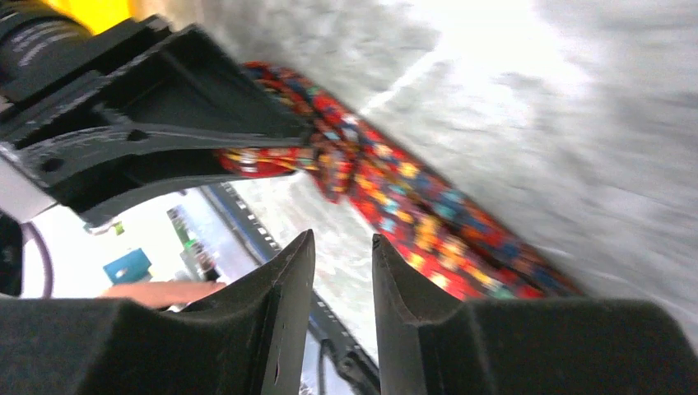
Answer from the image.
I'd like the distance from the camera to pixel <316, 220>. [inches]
10.7 inches.
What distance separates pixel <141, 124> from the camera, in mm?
155 millimetres.
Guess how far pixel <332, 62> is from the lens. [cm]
16.4 centimetres.
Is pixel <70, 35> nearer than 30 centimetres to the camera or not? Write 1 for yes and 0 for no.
1
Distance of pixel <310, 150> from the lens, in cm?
18.9 centimetres.
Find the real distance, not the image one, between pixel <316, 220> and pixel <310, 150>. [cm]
9.2 centimetres.
